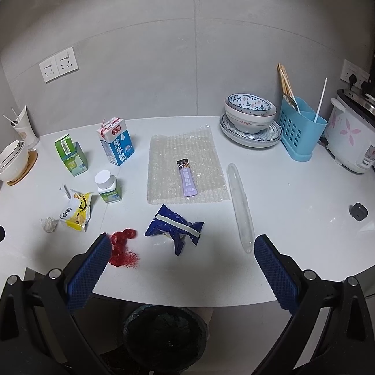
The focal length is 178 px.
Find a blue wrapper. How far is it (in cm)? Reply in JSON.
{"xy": [176, 229], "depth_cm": 29.9}
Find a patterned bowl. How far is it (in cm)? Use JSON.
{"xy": [249, 112], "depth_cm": 40.6}
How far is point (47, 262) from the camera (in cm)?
28.1
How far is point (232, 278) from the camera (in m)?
0.265
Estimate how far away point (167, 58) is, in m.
0.410
